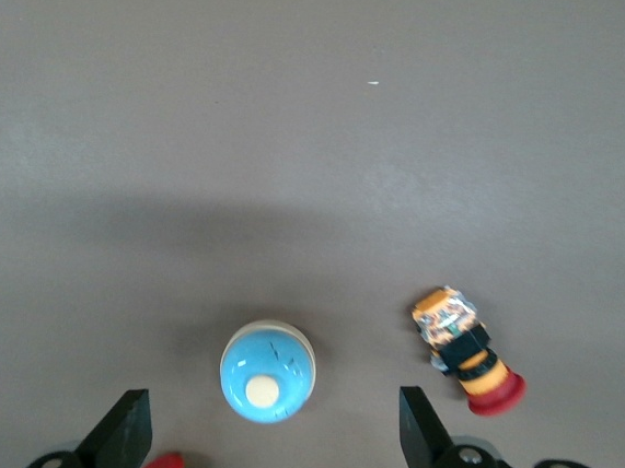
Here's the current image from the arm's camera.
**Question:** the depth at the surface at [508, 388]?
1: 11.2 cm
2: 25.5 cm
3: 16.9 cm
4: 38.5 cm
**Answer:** 2

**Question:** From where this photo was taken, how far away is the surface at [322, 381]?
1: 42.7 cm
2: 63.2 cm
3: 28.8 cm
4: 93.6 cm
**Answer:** 3

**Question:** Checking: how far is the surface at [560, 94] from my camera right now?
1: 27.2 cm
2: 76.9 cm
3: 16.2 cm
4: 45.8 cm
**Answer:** 1

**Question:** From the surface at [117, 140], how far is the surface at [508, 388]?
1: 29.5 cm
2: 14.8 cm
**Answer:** 1

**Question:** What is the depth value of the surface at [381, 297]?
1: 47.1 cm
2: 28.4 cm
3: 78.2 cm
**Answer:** 2

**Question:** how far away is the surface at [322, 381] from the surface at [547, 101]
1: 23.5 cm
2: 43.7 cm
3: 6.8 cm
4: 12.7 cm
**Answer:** 1

